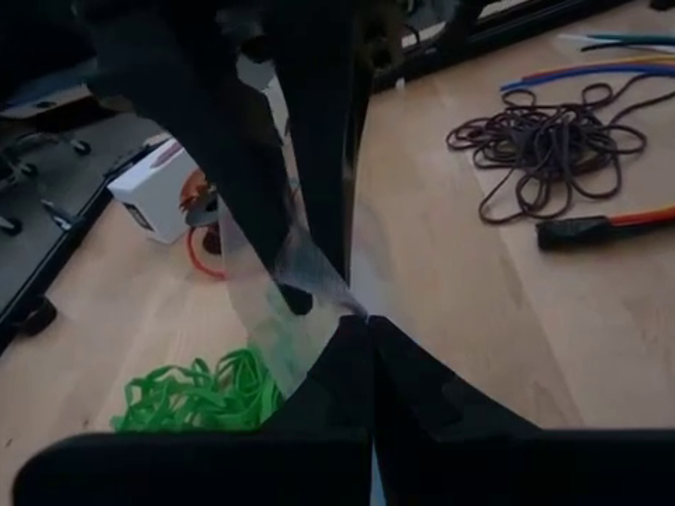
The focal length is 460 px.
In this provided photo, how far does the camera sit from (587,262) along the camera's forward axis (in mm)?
268

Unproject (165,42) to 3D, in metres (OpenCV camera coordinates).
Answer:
(-0.039, -0.047, 0.101)

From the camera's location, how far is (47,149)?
3859 mm

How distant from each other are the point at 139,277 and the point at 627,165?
0.43m

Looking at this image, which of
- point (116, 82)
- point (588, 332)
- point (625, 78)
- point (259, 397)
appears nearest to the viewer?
point (116, 82)

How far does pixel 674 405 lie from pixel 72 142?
4361 millimetres

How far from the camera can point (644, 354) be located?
216 millimetres

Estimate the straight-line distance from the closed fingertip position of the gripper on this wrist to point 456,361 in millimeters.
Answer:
156

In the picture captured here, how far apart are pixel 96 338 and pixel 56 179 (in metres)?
3.69

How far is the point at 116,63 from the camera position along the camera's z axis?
0.10 m

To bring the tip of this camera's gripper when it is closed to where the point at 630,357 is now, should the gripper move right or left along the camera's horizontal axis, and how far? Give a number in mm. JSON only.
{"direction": "right", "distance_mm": 131}

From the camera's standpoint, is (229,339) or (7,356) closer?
(229,339)

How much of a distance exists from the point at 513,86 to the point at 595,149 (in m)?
0.16

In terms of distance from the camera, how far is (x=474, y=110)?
1.495 feet

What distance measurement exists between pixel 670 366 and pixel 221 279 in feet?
1.03

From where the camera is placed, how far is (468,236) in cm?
32.2

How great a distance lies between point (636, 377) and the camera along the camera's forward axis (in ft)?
0.69

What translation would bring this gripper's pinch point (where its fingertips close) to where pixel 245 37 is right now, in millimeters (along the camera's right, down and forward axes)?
(-35, -81, 19)

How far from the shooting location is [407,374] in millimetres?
75

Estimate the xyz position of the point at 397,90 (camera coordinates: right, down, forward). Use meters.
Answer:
(0.074, -0.201, 0.567)

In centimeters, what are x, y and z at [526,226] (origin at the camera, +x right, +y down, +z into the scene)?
(12.7, -1.7, 30.8)

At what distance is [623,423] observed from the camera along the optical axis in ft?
0.65

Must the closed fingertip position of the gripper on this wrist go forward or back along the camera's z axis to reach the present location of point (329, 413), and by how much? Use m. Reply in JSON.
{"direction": "back", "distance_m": 0.048}

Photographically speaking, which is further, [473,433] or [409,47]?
[409,47]

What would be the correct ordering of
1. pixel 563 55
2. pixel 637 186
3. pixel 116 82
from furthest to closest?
pixel 563 55 > pixel 637 186 > pixel 116 82

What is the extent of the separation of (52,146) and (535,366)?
454.6 centimetres

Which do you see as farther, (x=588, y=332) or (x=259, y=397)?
(x=259, y=397)
